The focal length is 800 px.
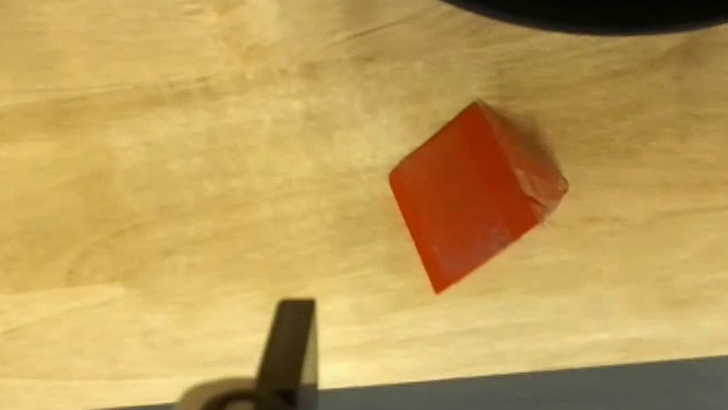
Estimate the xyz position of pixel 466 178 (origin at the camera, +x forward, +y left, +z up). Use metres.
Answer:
(0.238, -0.031, 0.008)

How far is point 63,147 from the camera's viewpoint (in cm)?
26.6

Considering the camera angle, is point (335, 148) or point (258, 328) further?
point (258, 328)

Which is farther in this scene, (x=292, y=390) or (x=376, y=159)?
(x=376, y=159)

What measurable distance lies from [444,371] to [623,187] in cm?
10.8

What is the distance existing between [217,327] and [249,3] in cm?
13.5

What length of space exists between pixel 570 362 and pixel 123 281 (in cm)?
17.6

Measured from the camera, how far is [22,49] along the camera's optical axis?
245 mm

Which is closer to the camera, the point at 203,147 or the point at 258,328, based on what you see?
the point at 203,147

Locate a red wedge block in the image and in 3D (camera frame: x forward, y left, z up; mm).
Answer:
(463, 196), at (237, -30, 2)

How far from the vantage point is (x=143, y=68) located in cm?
24.6

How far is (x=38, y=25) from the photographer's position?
24.0cm

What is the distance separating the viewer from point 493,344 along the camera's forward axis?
1.014 ft

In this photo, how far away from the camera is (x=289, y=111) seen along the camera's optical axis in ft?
0.827

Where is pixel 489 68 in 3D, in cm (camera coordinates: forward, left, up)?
(23.8, -3.7, 4.0)

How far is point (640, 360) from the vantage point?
31.0 centimetres

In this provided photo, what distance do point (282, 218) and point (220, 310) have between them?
2.11 inches

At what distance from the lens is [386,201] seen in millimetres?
271
